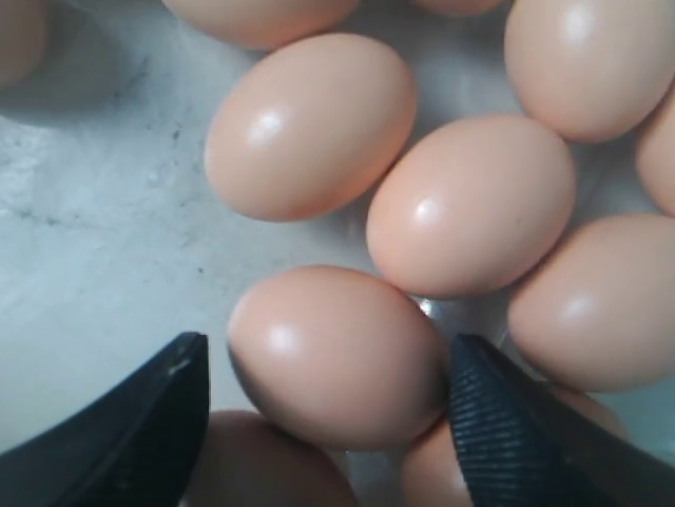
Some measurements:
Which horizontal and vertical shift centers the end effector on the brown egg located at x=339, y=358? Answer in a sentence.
Getting the TCP in line with the brown egg located at x=339, y=358 takes 0.1 centimeters to the right and 0.8 centimeters up.
